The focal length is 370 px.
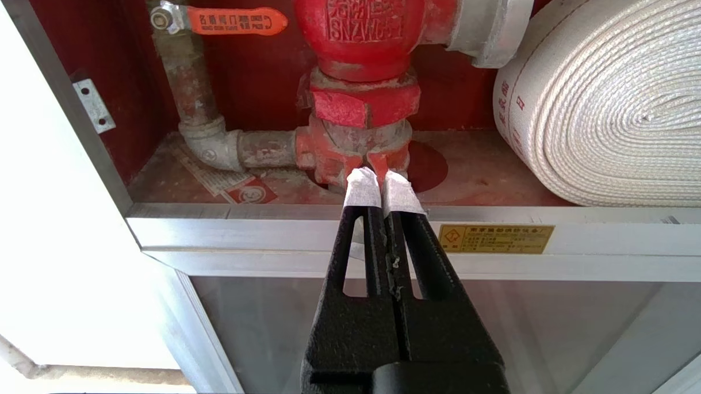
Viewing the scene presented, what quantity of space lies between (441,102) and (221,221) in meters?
0.27

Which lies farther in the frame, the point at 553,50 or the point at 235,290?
the point at 235,290

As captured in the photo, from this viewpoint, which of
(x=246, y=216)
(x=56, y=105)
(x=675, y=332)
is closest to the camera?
(x=56, y=105)

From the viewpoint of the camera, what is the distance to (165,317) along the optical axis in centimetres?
42.6

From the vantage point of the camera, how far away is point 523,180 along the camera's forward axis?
0.38 m

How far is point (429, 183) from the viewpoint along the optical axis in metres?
0.39

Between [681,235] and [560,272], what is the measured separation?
0.10m

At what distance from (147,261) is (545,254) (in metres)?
0.38

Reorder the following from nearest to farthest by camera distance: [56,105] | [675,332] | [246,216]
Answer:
[56,105], [246,216], [675,332]

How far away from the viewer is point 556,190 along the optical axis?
0.33 m

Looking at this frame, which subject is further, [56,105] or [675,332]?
[675,332]

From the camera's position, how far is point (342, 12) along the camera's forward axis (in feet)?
0.83

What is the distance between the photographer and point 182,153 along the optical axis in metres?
0.43

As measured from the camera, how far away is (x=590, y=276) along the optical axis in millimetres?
347

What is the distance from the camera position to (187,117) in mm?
345

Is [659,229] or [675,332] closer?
[659,229]

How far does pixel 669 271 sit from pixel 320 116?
13.72 inches

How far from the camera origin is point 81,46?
28.3cm

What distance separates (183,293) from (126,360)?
859mm

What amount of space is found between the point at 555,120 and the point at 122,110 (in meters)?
0.39

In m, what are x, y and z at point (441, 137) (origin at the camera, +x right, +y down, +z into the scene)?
(0.109, -0.071, 0.443)

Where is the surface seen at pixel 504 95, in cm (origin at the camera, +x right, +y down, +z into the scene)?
(14.6, -9.7, 35.2)

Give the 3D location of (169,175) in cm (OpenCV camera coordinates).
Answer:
(-19.5, -2.3, 39.4)
